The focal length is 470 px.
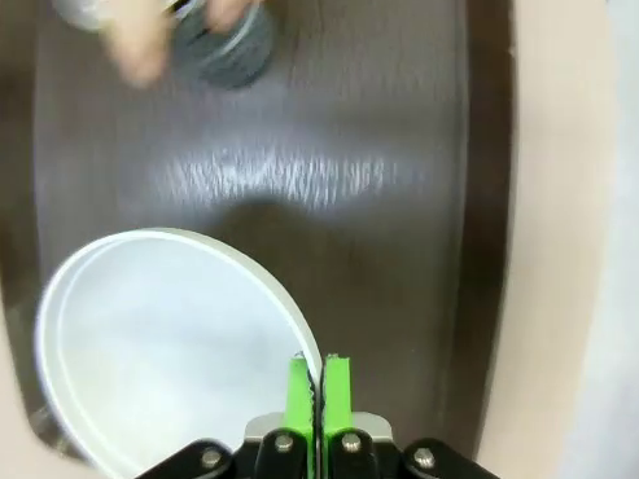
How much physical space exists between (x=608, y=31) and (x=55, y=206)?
1.129 feet

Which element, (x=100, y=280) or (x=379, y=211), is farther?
(x=379, y=211)

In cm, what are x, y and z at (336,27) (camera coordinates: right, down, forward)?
(0.9, -10.9, 22.6)

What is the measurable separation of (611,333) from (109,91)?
129.0 cm

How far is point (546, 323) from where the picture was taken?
0.825ft

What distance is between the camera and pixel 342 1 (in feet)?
0.733

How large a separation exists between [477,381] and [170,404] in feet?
0.520

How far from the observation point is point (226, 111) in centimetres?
23.8

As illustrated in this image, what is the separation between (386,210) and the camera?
0.793 ft

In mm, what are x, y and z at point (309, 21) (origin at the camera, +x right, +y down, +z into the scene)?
(-5, -113, 226)

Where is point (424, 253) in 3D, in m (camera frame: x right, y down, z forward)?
(0.055, 0.007, 0.244)

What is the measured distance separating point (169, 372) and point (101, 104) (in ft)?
0.529

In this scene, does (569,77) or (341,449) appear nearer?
(341,449)

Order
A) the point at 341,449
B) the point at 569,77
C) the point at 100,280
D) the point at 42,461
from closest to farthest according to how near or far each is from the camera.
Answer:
the point at 341,449 → the point at 100,280 → the point at 569,77 → the point at 42,461

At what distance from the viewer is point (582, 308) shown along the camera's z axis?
24.8 centimetres

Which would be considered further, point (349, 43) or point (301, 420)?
point (349, 43)

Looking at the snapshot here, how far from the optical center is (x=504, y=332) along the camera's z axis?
254 mm

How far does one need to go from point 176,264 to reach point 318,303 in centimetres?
11.2

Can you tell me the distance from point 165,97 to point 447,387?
0.745ft

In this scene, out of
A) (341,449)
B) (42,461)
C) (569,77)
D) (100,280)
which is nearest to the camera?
(341,449)

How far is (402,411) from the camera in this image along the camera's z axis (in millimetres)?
261

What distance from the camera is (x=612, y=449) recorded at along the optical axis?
3.776 feet

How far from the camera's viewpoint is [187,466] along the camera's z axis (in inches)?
3.49
